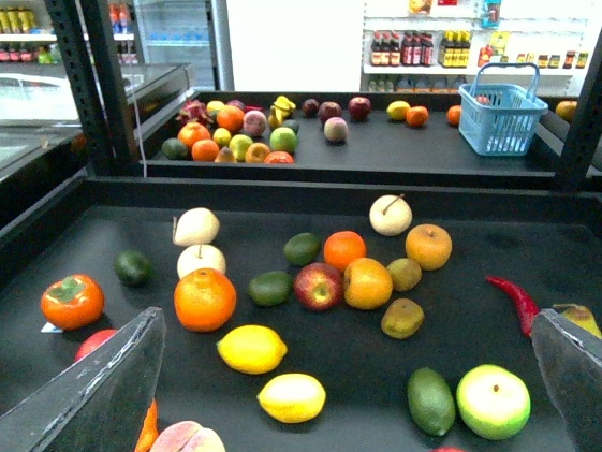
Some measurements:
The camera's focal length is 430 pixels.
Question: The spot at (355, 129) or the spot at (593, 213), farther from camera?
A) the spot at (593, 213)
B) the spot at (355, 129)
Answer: B

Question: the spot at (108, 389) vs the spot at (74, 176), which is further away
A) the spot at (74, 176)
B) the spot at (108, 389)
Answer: A

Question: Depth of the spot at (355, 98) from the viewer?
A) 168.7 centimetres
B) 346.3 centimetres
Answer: A

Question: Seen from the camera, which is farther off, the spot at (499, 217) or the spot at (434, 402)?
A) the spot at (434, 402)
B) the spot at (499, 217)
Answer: B

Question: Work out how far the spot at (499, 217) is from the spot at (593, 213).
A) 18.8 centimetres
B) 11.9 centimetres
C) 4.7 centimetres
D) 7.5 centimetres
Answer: A

